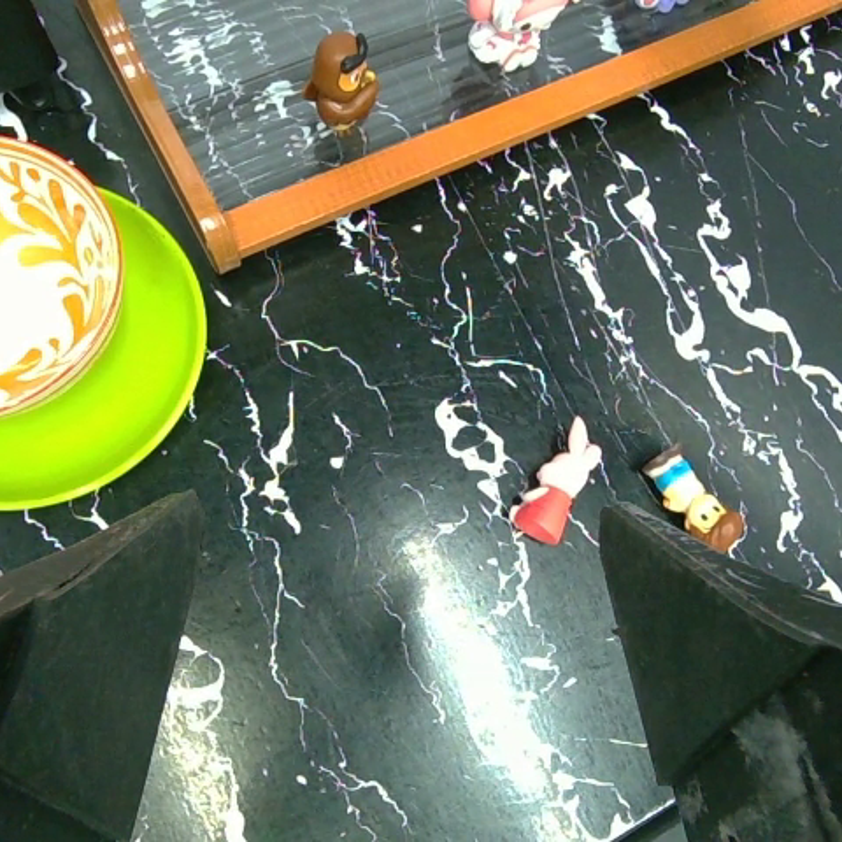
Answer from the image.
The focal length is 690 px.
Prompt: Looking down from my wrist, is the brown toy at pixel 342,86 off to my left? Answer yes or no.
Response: Yes.

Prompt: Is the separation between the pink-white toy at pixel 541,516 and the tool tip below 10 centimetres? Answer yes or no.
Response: No.

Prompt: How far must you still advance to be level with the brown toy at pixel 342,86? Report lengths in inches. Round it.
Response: 9 inches.

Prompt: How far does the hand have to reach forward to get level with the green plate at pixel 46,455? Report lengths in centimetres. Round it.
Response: 10 centimetres.

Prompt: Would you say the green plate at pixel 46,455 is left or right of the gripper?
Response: Left.

